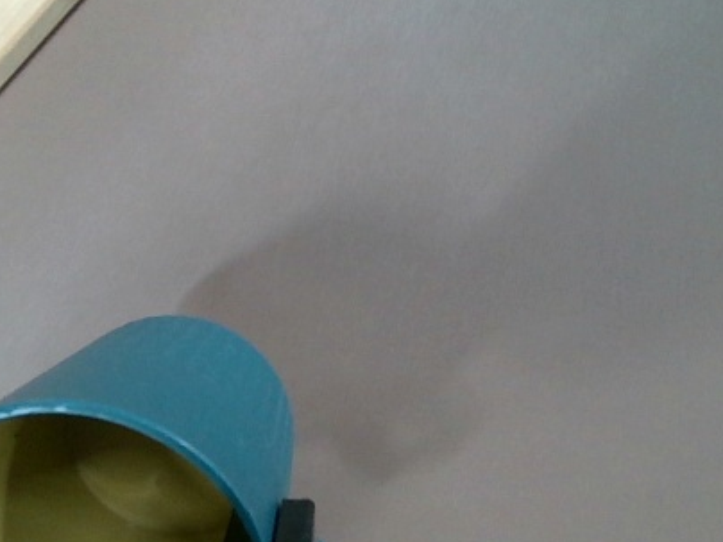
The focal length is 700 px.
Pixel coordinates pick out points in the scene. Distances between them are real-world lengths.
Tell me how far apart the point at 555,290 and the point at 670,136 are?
7.1cm

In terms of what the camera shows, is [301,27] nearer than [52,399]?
No

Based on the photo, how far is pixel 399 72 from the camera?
261mm

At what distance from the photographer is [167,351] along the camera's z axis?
6.50 inches

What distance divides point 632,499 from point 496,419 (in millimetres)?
64

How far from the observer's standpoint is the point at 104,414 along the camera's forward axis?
0.128 meters

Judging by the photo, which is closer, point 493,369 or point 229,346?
point 229,346

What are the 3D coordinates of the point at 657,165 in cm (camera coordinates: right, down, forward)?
(11.1, -4.0, 26.7)

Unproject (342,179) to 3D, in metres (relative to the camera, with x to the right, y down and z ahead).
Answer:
(-0.008, -0.034, 0.263)

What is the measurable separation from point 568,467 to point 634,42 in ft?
0.538

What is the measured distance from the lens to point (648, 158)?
10.51 inches

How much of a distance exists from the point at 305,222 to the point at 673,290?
14.3 centimetres

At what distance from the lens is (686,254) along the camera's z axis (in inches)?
10.66

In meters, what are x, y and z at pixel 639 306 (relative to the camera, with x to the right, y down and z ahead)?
(0.106, 0.014, 0.272)

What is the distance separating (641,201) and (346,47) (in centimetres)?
12.5

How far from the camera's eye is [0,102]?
0.825ft

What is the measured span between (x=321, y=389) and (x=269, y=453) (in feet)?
0.358

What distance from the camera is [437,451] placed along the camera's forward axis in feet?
0.898

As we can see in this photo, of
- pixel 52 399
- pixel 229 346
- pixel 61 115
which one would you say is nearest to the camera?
pixel 52 399

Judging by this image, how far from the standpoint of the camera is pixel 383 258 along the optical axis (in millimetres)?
267

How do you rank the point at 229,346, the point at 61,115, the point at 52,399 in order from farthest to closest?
the point at 61,115 → the point at 229,346 → the point at 52,399

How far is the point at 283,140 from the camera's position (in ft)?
0.855
